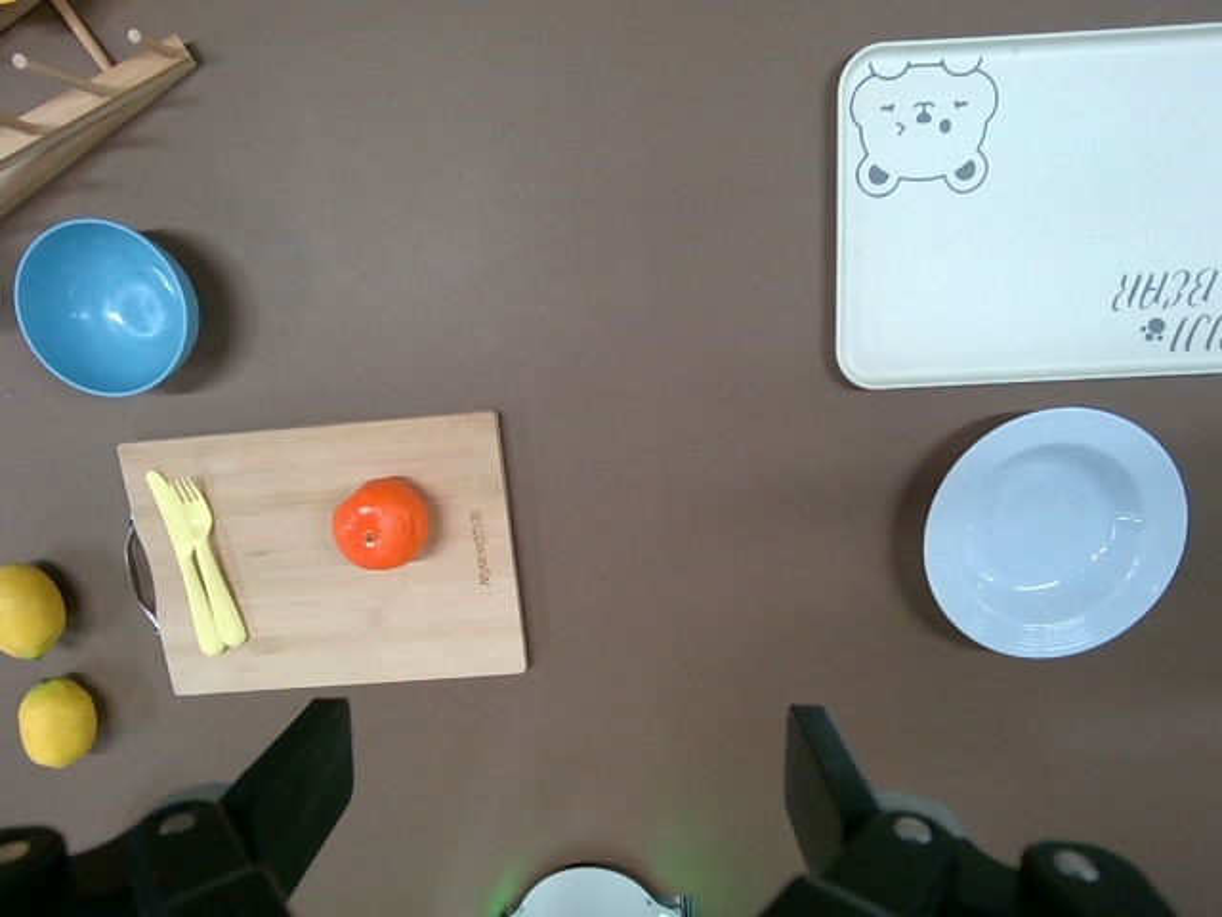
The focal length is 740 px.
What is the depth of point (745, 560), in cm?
65.9
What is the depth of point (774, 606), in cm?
66.7
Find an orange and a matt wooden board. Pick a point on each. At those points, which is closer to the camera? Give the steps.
Orange: pixel (379, 526), depth ≈ 58.3 cm
Matt wooden board: pixel (329, 621), depth ≈ 66.3 cm
Depths: 58.3 < 66.3
Closer: orange
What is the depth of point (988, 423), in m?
0.632
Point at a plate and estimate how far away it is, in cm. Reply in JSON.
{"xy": [1058, 516], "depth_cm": 64.3}
